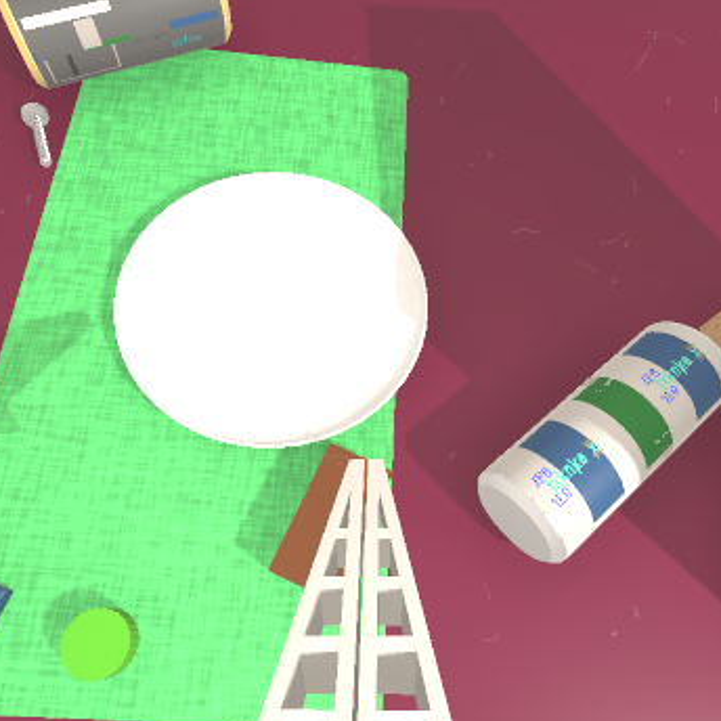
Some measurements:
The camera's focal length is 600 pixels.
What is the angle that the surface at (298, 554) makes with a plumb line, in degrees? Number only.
90

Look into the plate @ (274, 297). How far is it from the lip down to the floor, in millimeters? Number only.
10

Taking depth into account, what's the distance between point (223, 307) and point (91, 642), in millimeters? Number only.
175

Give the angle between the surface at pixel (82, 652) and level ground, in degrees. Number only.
0

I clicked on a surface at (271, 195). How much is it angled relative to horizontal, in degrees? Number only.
19

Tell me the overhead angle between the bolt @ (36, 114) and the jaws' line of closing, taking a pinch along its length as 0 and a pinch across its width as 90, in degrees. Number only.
70

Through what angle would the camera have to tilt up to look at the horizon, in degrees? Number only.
67

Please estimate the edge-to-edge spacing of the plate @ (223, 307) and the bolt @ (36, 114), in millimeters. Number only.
76

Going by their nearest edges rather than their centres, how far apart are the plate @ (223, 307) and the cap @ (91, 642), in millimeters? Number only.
86

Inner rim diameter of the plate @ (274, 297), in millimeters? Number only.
165

